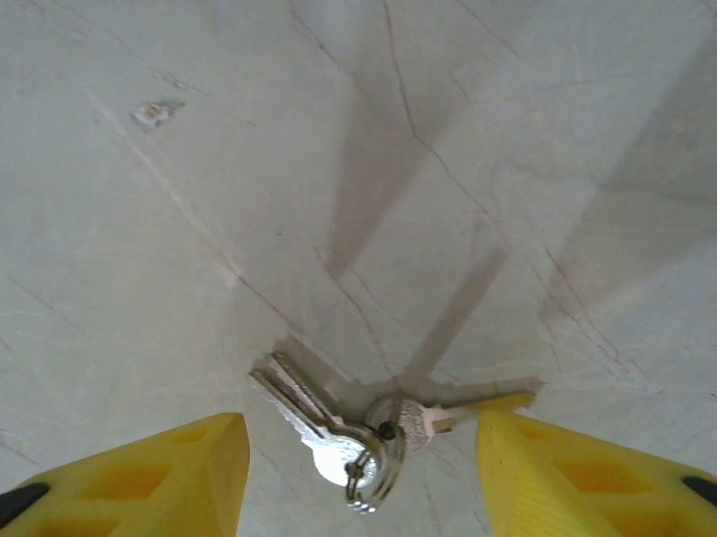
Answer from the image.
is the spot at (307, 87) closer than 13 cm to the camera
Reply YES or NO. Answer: YES
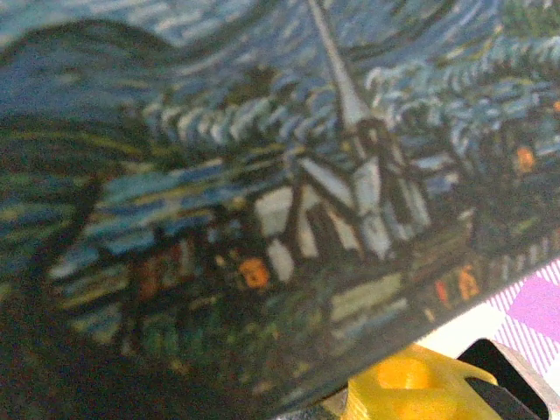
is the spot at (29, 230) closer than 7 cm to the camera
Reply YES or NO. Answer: YES
